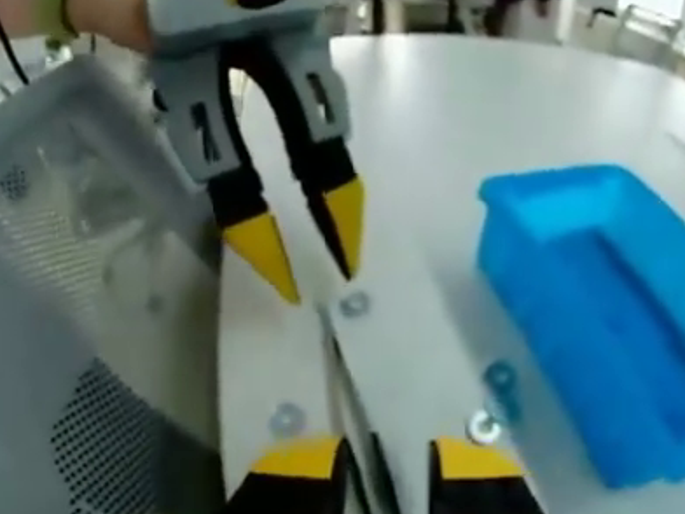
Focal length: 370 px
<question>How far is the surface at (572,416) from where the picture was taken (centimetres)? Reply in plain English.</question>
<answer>Close to 13.8 cm.</answer>
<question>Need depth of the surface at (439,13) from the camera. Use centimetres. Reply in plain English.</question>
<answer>It's 220.7 cm away.</answer>
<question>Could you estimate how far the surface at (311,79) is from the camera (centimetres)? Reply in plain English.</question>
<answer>It's 16.1 cm away.</answer>
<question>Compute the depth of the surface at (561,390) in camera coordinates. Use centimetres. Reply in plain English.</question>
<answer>Estimated at 14.5 cm.</answer>
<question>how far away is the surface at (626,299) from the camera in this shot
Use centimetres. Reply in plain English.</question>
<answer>17.8 cm from the camera.</answer>
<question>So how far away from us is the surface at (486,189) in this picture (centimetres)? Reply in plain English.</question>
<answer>The surface at (486,189) sits about 17.7 cm away.</answer>
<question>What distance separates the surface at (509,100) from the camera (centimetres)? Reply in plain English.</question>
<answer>Around 39.7 cm.</answer>
